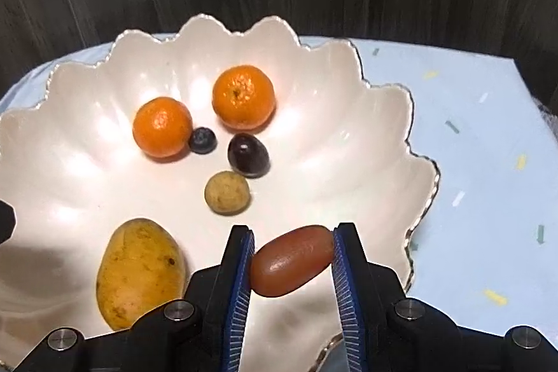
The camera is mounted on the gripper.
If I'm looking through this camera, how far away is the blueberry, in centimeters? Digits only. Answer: 27.9
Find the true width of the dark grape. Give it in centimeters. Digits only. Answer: 2.7
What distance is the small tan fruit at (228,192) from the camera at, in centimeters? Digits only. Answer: 23.3
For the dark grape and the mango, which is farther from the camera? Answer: dark grape
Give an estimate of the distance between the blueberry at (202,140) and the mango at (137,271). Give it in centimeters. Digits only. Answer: 11.9
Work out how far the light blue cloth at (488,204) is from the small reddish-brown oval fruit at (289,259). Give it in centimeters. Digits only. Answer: 19.1
